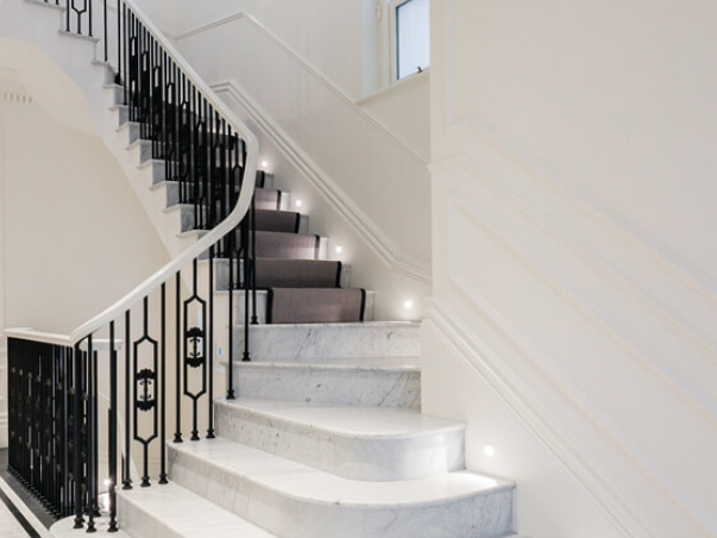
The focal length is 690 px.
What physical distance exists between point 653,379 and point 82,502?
2595 mm

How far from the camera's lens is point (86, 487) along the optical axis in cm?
325

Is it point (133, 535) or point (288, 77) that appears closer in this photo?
point (133, 535)

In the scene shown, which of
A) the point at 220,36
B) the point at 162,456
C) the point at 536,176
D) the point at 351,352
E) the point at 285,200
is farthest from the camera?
the point at 220,36

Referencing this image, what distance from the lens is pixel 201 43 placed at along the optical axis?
6977mm

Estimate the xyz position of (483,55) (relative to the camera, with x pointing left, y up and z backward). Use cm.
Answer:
(-49, 84, -276)

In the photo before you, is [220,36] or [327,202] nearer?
[327,202]

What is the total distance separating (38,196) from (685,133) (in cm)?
542

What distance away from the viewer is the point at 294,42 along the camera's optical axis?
5.64 metres

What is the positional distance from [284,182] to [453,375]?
3.13m

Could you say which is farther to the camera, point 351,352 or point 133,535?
point 351,352

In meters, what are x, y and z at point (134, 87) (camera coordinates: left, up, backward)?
(1.78, 1.43, -5.48)

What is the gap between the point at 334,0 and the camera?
17.0 feet

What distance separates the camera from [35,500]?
165 inches

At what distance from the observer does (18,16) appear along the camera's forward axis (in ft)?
15.9

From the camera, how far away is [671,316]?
6.84 feet

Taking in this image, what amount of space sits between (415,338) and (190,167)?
2037 mm

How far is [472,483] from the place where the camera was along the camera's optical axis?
2500 mm

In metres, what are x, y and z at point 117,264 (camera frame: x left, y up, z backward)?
(2.25, 0.03, -6.35)

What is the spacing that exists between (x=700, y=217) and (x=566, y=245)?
1.48 ft

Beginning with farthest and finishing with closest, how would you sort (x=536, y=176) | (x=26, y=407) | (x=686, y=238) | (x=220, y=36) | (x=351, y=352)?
(x=220, y=36) > (x=26, y=407) > (x=351, y=352) > (x=536, y=176) > (x=686, y=238)

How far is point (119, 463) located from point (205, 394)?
9.66 ft

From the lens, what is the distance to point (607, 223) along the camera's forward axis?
2273 millimetres
